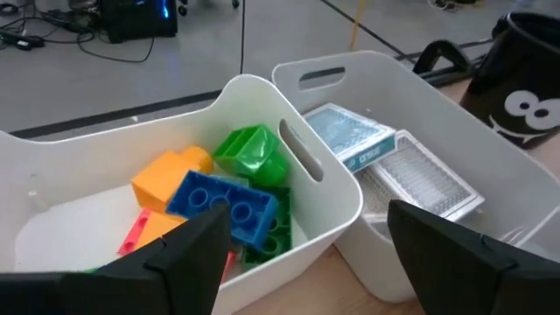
Cutting a strip off one side of this photo to lose the orange block at pixel <156, 182> but keep the green block at pixel <248, 157>, which side should I cut, left or right?
Options: right | left
left
A curtain drawn sideways across the camera's view hides the orange block at pixel <156, 182> sooner than the green block at pixel <248, 157>. Was it drawn from the left or right?
Options: right | left
left
Sweeping sideways from the photo's centre, which direction gets you to the white bin at pixel <380, 90> before you hit the edge, left or right?
Options: left | right
right
